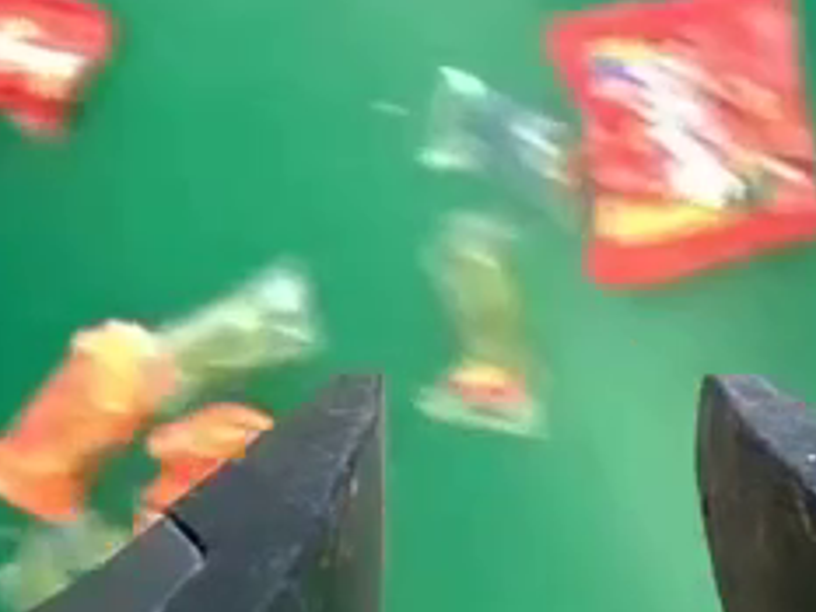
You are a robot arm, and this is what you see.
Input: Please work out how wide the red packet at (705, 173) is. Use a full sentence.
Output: The real-world width of the red packet at (705, 173) is close to 7.2 centimetres.
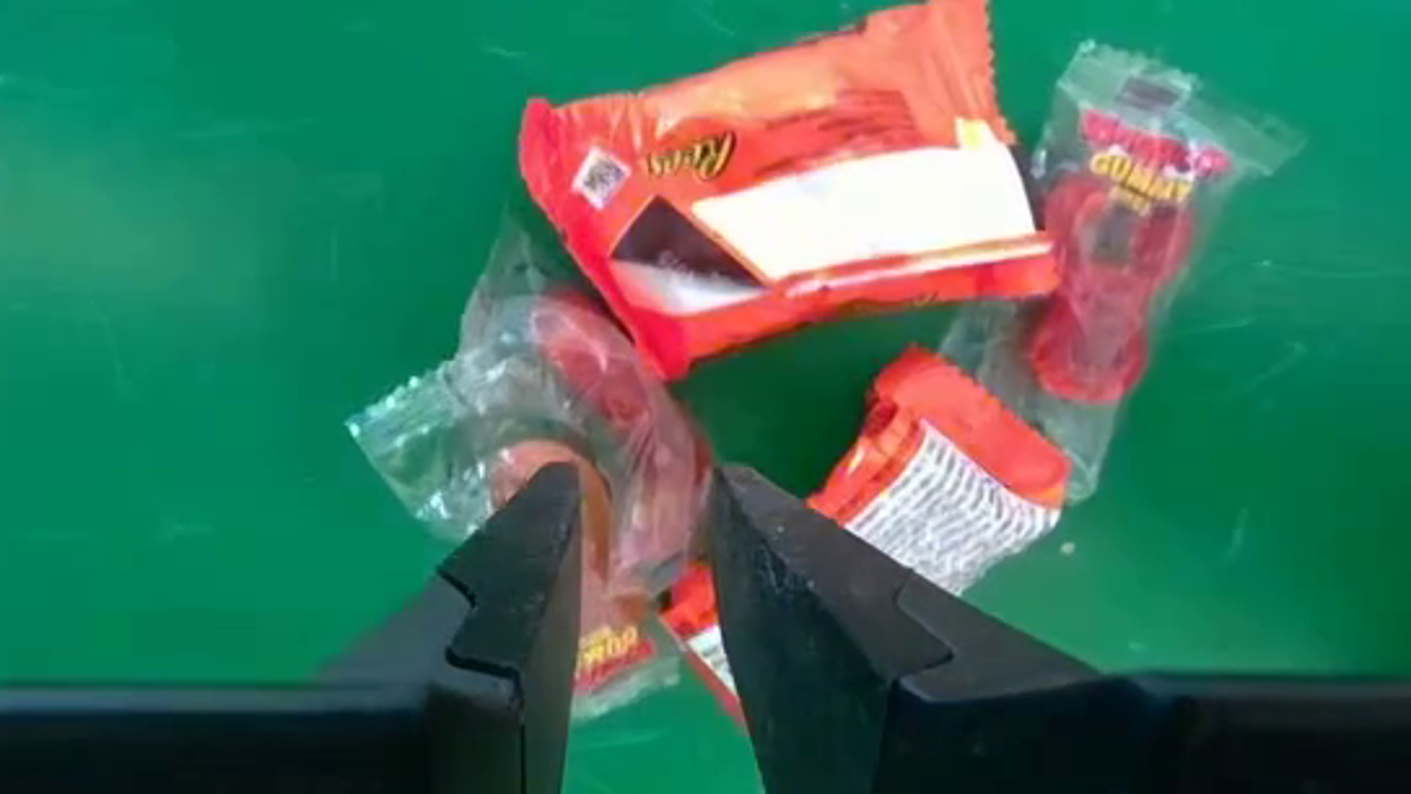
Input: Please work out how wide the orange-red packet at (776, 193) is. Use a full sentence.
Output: The real-world width of the orange-red packet at (776, 193) is close to 4.6 centimetres.
